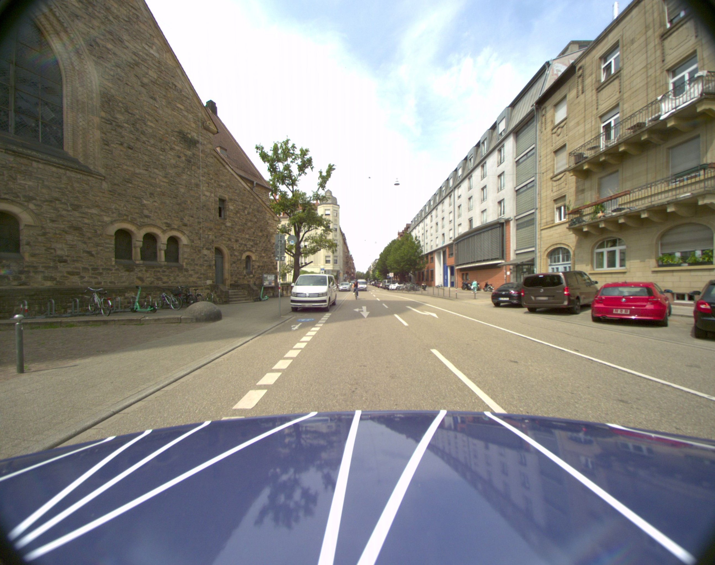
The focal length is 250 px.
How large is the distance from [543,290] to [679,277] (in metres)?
6.15

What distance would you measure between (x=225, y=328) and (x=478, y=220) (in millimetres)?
31074

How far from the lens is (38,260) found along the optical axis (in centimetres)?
918

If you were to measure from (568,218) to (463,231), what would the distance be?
1848 cm

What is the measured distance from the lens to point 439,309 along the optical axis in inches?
590

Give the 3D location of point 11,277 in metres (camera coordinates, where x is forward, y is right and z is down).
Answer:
(8.64, -11.94, -0.25)

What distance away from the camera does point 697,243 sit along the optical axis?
10720 millimetres

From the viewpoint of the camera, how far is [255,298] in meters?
16.6

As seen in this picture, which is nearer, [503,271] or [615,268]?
[615,268]

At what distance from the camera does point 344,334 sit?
25.9ft

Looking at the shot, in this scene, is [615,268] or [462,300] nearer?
[615,268]

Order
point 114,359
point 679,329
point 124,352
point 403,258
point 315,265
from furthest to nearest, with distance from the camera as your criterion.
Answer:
1. point 315,265
2. point 403,258
3. point 679,329
4. point 124,352
5. point 114,359

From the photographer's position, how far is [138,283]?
1187 cm

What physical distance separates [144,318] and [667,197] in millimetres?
23678

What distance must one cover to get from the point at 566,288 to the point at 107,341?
51.8ft

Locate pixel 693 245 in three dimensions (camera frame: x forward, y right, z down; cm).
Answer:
(1086, 1445, -173)

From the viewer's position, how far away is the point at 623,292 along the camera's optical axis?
27.3ft

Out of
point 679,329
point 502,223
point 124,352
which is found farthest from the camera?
point 502,223

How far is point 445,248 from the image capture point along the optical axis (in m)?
44.4

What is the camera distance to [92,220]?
10476 millimetres

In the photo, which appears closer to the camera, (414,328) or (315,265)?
(414,328)

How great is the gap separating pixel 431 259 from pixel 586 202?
120ft

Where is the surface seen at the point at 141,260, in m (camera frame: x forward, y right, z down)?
(12.35, -10.70, -1.24)
